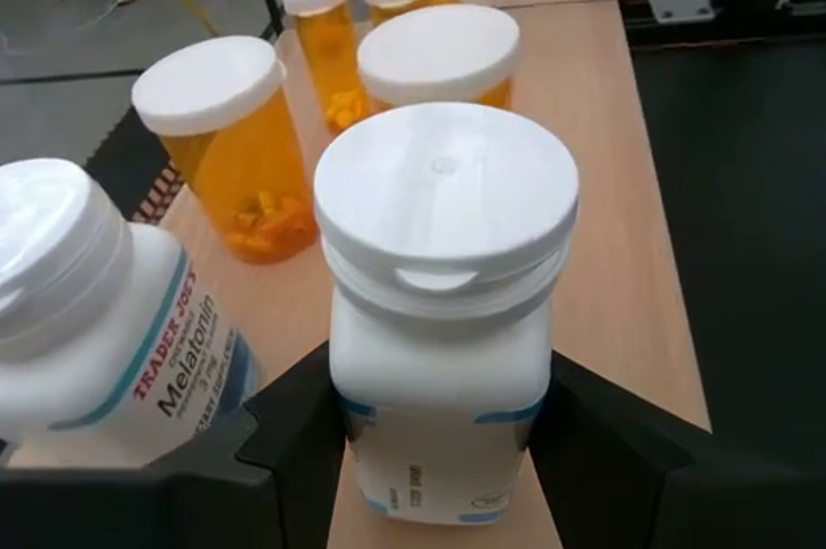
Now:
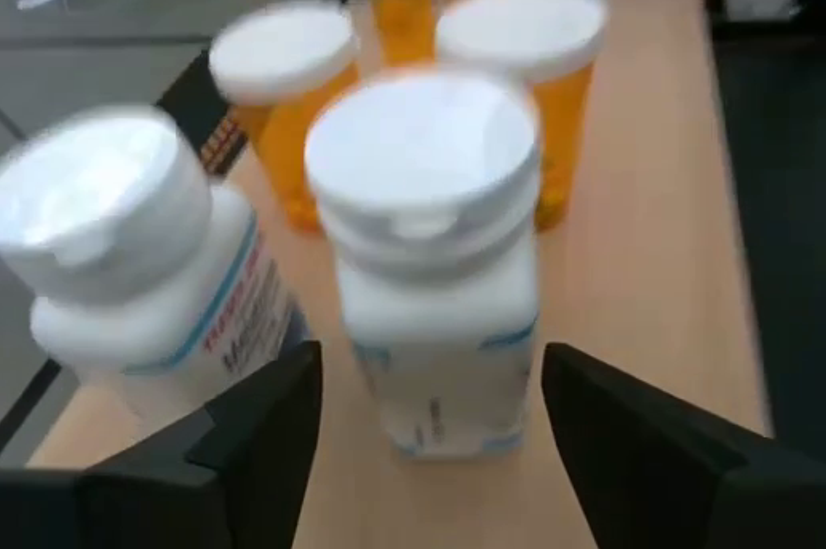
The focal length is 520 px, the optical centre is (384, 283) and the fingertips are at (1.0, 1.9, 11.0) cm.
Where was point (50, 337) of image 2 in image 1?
out of view
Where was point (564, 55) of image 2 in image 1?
[485, 70]
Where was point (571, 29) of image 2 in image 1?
[490, 44]
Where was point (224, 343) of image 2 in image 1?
[159, 389]
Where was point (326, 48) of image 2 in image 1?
[252, 77]
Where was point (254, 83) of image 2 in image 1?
[180, 115]
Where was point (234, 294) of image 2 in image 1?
[165, 337]
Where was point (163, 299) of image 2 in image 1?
[85, 350]
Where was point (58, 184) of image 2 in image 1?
out of view
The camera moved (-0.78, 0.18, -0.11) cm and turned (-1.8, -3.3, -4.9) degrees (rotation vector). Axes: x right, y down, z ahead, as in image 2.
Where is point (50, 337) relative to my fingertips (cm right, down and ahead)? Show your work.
Match in image 1: out of view, so can't triangulate
Estimated depth ≈ 10.0 cm
Right of the camera = (x − centre x) × depth / focal length = (50 − 384) × 10.0 / 520 = -6.4 cm
Down from the camera = (y − centre y) × depth / focal length = (337 − 283) × 10.0 / 520 = 1.0 cm
Offset = (right, down, depth) − fingertips = (-6.4, 1.0, 10.0) − (1.0, 1.9, 11.0) = (-7.4, -0.9, -1.0) cm
Is that point where the fingertips would close? no
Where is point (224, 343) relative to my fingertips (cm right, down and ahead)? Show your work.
Match in image 1: (159, 389)
Lens distortion: small
Without the rotation = (159, 389) rotated by (1.8, 3.3, 4.9) degrees = (188, 352)
Shift in x = 188 − 224 = -36 px
Pixels from centre = 188 − 384 = -196 px
Depth = (focal length × move right − pixels from centre × move ahead) / shift = (520 × (-0.78) − (-196) × (-0.11)) / (-36) = (-405.6 − 21.56) / (-36) = -427.16 / (-36) = 11.9 cm
Right of the camera = (x − centre x) × depth / focal length = (224 − 384) × 11.9 / 520 = -3.7 cm
Down from the camera = (y − centre y) × depth / focal length = (343 − 283) × 11.9 / 520 = 1.4 cm
Offset = (right, down, depth) − fingertips = (-3.7, 1.4, 11.9) − (1.0, 1.9, 11.0) = (-4.7, -0.5, 0.9) cm
Is that point where the fingertips would close? maybe
